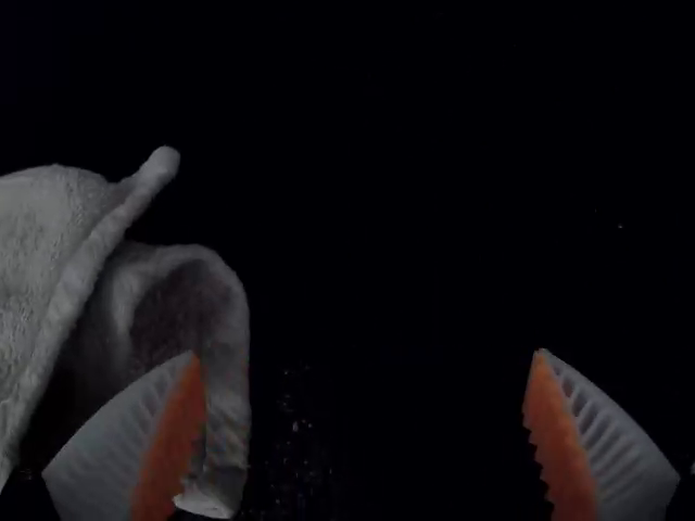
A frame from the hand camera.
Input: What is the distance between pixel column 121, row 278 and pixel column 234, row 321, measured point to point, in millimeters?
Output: 33 millimeters
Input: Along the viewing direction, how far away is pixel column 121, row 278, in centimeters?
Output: 11.6 centimeters
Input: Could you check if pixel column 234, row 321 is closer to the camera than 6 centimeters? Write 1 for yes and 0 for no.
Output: 0
